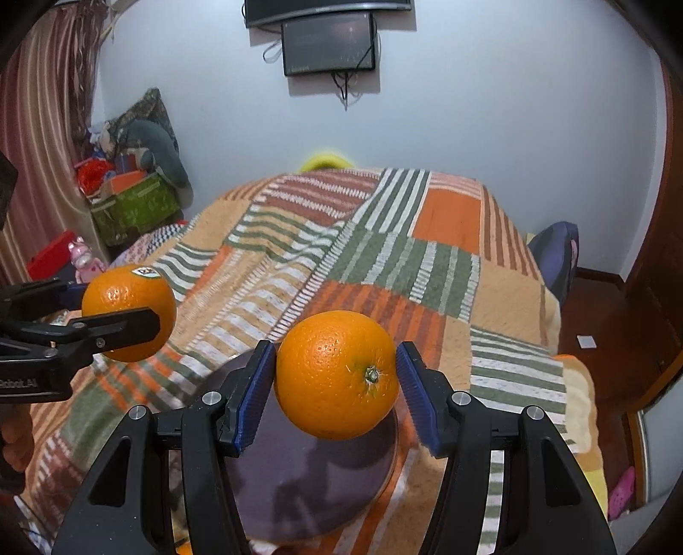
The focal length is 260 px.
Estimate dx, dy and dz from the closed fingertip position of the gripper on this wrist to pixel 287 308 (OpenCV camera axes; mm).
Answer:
(-57, -7, 189)

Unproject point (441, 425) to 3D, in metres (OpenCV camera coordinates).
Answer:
(0.031, 0.041, 0.064)

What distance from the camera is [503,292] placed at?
31.6 cm

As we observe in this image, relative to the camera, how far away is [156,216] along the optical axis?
123.4cm

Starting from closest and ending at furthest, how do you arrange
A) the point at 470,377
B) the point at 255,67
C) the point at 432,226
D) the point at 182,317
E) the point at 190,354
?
the point at 470,377
the point at 190,354
the point at 182,317
the point at 432,226
the point at 255,67

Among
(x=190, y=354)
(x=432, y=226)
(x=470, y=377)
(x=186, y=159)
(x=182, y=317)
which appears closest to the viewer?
(x=470, y=377)

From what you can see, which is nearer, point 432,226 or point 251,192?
point 432,226

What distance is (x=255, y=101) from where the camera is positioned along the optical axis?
1.005 m

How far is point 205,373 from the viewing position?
0.792 feet

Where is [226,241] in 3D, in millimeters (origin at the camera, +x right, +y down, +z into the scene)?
(-182, -70, 417)

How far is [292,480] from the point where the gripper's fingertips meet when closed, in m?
0.126

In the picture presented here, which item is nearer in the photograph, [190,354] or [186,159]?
[190,354]

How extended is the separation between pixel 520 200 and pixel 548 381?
3.921 feet

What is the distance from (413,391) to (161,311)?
0.132m

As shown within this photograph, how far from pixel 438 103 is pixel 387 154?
34.1 centimetres

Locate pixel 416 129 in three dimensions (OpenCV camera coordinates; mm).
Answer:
(358, -666, 966)

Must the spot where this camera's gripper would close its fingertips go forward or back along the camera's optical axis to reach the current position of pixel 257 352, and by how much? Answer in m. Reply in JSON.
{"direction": "back", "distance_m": 0.026}

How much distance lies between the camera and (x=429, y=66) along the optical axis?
766 millimetres

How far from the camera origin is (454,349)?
252 mm

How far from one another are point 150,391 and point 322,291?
24.8cm

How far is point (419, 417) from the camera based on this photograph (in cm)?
7.6

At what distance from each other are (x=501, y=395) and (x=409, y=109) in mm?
1124

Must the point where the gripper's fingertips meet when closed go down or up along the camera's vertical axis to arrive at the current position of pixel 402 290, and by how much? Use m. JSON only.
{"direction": "up", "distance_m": 0.028}

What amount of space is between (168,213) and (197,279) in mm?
1297

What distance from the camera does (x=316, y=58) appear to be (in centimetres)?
78.2

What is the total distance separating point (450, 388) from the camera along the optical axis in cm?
8.0

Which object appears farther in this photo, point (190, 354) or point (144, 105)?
point (144, 105)
